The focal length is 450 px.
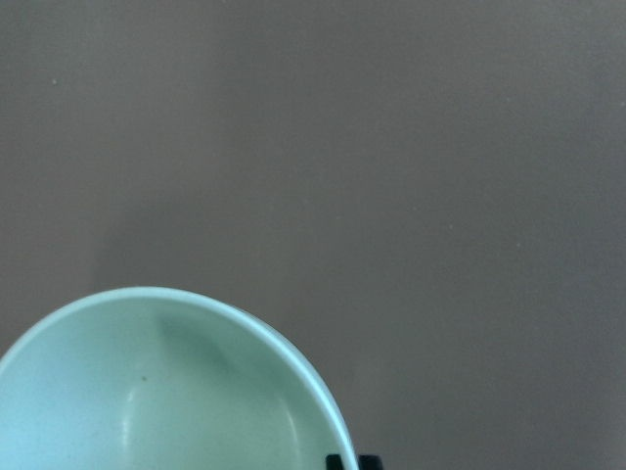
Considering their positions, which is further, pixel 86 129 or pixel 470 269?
pixel 86 129

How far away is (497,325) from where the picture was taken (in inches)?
7.57

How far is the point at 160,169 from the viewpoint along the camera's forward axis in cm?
24.4

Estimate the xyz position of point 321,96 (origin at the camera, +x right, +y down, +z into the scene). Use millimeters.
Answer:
(3, -66, 219)

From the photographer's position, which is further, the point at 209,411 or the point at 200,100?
the point at 200,100

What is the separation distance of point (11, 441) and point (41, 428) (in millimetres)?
12

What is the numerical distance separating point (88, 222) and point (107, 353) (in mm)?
96

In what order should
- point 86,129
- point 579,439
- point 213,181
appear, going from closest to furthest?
1. point 579,439
2. point 213,181
3. point 86,129

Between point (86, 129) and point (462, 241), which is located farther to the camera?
point (86, 129)

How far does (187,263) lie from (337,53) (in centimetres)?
13.0

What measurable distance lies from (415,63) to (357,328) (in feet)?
0.409

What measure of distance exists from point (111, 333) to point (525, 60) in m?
0.211

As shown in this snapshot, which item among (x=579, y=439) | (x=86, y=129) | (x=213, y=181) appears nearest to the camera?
(x=579, y=439)

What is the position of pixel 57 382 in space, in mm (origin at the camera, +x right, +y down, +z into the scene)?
(-107, 62, 187)

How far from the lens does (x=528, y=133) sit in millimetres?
192

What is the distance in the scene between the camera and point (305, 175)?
22.0cm

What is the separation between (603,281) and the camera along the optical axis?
0.181 m

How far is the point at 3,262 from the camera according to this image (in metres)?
0.273

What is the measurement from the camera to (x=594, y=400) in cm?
18.0

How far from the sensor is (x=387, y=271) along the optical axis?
20.6 cm

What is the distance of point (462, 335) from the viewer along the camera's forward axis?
0.643ft

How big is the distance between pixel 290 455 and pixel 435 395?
0.224 ft

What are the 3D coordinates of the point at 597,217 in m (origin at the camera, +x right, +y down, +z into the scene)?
(0.115, -0.006, 0.183)
